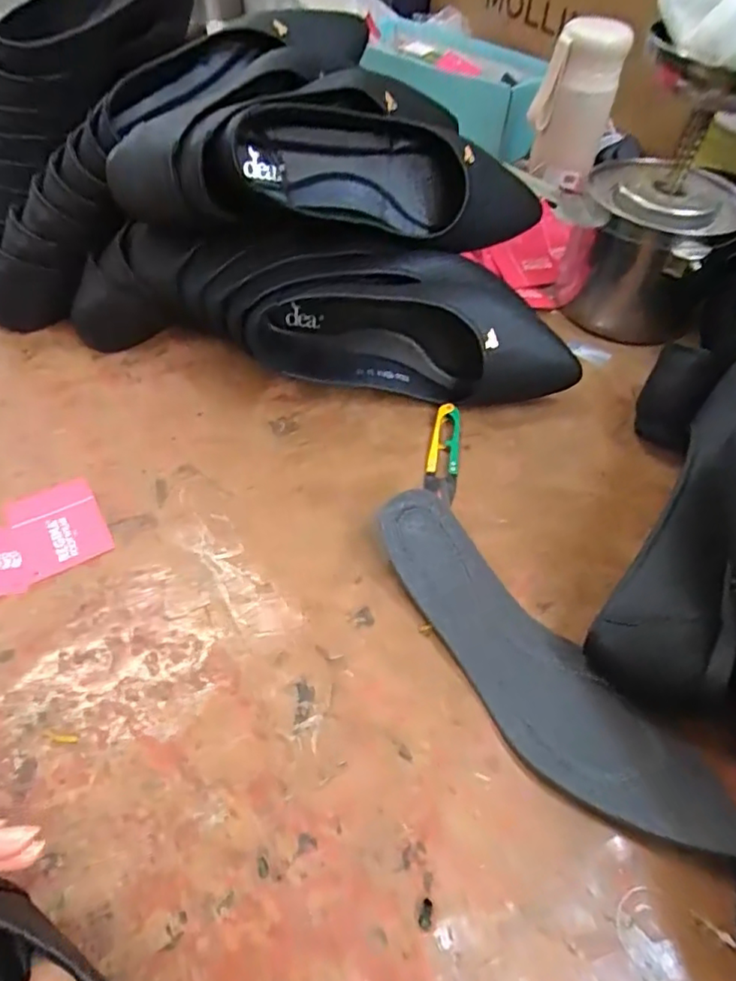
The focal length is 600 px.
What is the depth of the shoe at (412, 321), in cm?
48.2
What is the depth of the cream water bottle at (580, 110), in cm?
63.9
